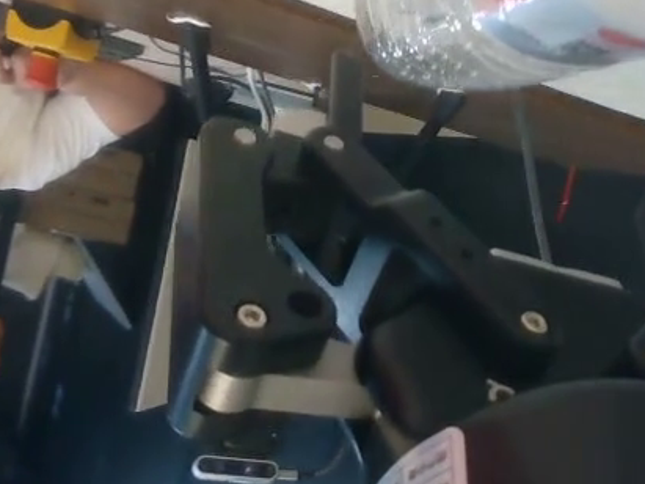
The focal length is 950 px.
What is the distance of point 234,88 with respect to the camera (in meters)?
1.56

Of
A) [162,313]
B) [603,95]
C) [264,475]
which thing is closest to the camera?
[603,95]

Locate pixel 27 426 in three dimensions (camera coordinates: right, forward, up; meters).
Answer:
(-1.410, 4.735, -0.888)

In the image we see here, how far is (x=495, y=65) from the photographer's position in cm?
27.9

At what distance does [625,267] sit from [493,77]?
3.304 feet

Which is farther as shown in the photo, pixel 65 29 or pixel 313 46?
pixel 65 29

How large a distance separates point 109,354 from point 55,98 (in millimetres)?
2015

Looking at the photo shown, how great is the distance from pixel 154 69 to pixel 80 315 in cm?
279.0

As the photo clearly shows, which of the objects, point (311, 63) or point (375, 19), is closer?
point (375, 19)

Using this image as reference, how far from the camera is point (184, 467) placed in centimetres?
264.5

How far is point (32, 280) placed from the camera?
10.876 feet

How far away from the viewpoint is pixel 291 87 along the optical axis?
1369 mm

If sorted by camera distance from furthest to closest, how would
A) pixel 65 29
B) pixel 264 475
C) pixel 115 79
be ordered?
pixel 115 79 → pixel 65 29 → pixel 264 475

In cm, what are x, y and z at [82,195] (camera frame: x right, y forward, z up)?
(-80.8, 331.9, 15.6)

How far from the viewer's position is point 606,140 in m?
1.02

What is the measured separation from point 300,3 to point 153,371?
0.67 meters

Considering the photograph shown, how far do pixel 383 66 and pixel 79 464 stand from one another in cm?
359.1

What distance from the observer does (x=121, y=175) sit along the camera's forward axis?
3380 millimetres

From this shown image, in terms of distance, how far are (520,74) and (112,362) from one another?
3.44 m

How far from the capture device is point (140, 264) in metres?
3.48

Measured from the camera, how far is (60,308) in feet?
15.38

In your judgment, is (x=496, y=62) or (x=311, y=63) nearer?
(x=496, y=62)

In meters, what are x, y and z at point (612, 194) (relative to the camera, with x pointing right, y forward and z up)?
(0.394, 1.273, 0.065)
